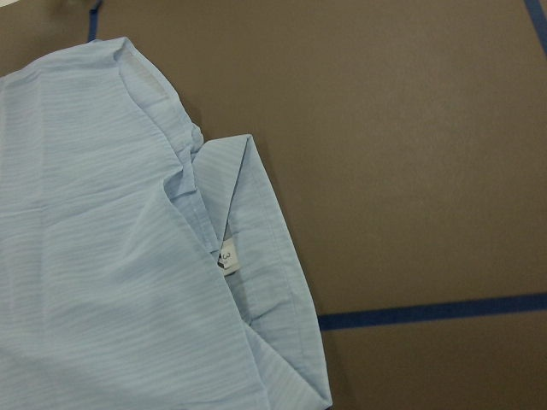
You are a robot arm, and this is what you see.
How far does the camera sit from the spot at (127, 376), in mm? Number only. -> 269
Estimate how far from the lens the spot at (120, 263) is. (Unit: mm) Number only. -> 306
What depth does the camera see the spot at (31, 377) at, in mm? Number only. -> 278
Does the spot at (438, 198) appear closer to the camera than the spot at (244, 94) in this picture? -> yes
I'd like the distance from the camera to the spot at (397, 18). (Unit: mm) Number only. -> 329
How far does the camera sit from the spot at (44, 154), in mm? Number only. -> 372
What's the spatial distance between the spot at (31, 377) and the spot at (44, 154), in mm? Number only. -> 199
